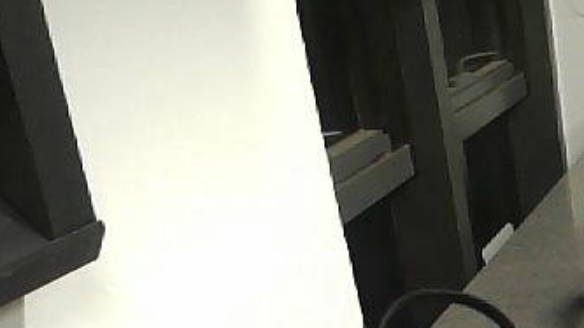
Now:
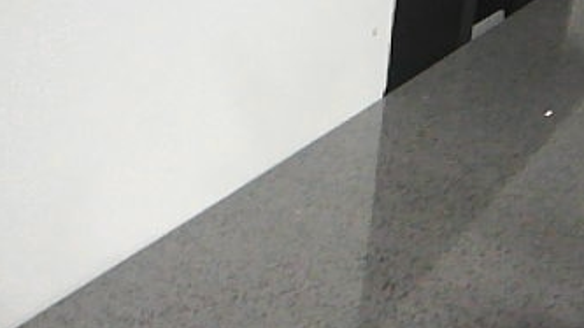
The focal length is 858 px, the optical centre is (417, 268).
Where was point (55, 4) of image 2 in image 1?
out of view
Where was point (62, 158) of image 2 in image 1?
out of view
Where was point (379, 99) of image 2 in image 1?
out of view
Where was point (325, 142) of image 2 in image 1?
out of view
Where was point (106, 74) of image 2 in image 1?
out of view
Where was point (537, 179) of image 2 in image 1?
out of view
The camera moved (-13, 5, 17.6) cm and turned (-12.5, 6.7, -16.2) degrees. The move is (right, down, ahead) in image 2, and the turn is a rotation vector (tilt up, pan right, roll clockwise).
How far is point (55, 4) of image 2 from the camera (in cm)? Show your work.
Match in image 1: out of view, so can't triangulate
Depth by eye ~ 38.7 cm
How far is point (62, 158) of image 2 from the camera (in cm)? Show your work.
Match in image 1: out of view, so can't triangulate
Depth by eye ~ 42.4 cm
